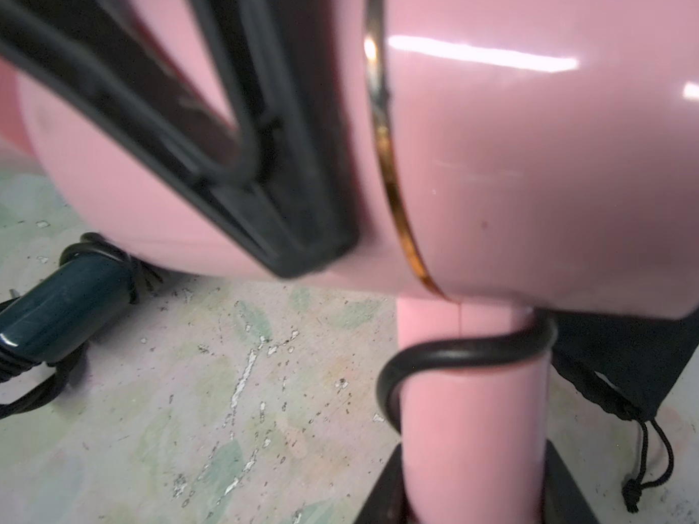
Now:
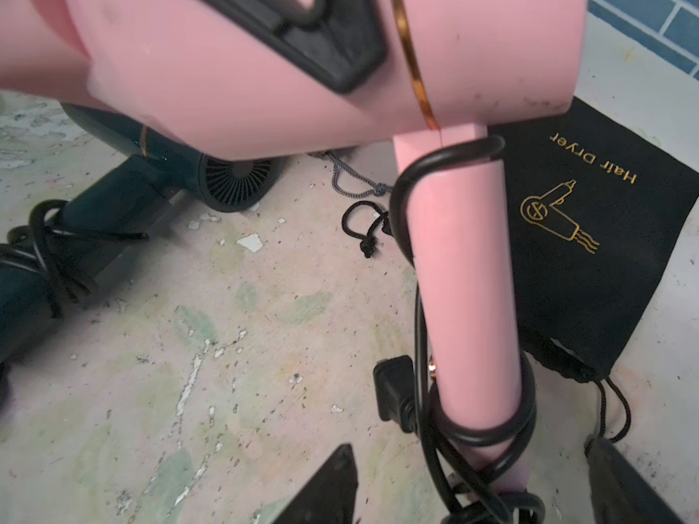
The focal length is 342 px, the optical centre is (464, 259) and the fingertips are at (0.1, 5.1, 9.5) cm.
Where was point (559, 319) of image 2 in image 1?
[606, 352]
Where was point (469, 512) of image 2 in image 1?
out of view
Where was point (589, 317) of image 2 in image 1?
[636, 352]
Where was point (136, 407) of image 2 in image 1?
[195, 395]
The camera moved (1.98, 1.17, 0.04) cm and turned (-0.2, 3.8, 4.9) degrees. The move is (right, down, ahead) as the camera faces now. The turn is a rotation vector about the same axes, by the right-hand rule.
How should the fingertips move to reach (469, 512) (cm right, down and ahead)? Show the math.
Match in image 1: out of view, so can't triangulate
Estimated depth ≈ 13.2 cm
Right of the camera ≈ 0.2 cm
Down from the camera ≈ 9.1 cm
From the fingertips = (right, down, depth) − fingertips = (0.2, 9.1, 13.2) − (0.1, 5.1, 9.5) = (0.1, 4.0, 3.7) cm
If I closed now, would that point be between the fingertips? no
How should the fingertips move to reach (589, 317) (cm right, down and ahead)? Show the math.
Match in image 1: (636, 352)
Lens distortion: small
Corrected for the turn = (636, 352) rotated by (0.2, -3.8, -4.9) degrees = (615, 334)
Parallax in x = 615 − 589 = 26 px
Pixels from centre = 615 − 464 = 151 px
Depth = (focal length × move right − pixels from centre × move ahead) / parallax = (342 × 1.98 − 151 × 0.04) / 26 = (677.16 − 6.04) / 26 = 671.12 / 26 = 25.8 cm
Right of the camera ≈ 9.4 cm
Down from the camera ≈ 4.0 cm
From the fingertips = (right, down, depth) − fingertips = (9.4, 4.0, 25.8) − (0.1, 5.1, 9.5) = (9.3, -1.1, 16.3) cm
If I closed now, would that point be between the fingertips? no
